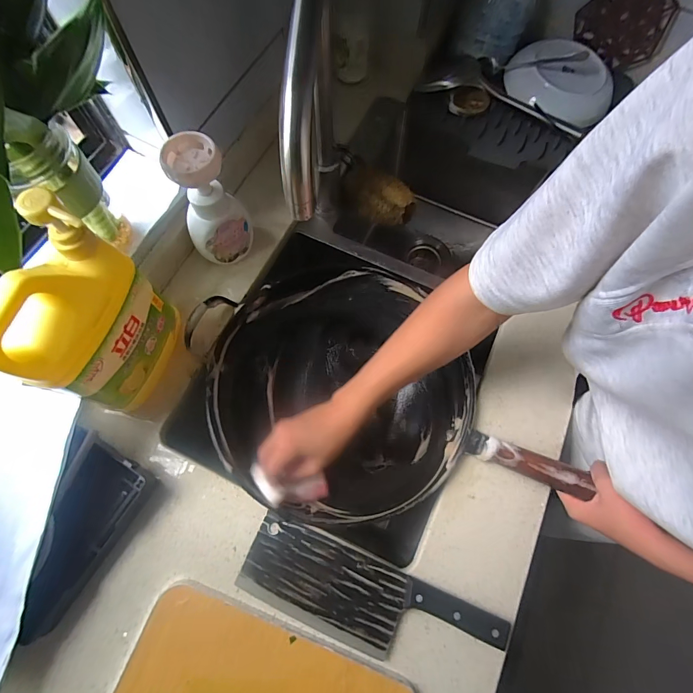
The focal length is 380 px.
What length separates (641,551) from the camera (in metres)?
0.374

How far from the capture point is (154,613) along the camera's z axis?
415 mm

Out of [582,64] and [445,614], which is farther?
[582,64]

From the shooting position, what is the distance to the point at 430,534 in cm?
45.4

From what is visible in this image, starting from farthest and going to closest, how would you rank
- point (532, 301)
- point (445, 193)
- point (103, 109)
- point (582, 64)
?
point (445, 193) > point (582, 64) > point (103, 109) > point (532, 301)

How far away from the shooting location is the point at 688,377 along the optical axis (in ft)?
0.775

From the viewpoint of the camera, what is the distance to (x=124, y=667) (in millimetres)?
401

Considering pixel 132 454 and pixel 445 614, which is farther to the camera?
pixel 132 454

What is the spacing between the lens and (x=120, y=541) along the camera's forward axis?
440 millimetres

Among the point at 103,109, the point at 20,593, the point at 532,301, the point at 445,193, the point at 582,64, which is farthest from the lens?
the point at 445,193

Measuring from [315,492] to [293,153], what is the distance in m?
0.399

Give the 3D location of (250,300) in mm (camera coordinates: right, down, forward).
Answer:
(-137, -66, 544)

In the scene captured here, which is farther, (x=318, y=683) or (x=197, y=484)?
(x=197, y=484)

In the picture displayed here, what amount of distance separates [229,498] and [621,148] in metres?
0.485

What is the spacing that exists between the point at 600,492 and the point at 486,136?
1.938 ft

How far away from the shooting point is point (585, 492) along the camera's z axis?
426 mm

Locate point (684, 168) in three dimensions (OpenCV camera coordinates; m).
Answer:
(0.162, -0.085, 0.181)

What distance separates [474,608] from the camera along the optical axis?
1.366 ft

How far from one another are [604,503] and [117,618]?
547 mm

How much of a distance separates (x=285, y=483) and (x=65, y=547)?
0.789ft

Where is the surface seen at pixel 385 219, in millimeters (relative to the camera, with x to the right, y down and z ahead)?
(62, -205, 612)

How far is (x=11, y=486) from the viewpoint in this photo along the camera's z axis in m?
0.384

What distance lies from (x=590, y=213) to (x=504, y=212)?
764mm
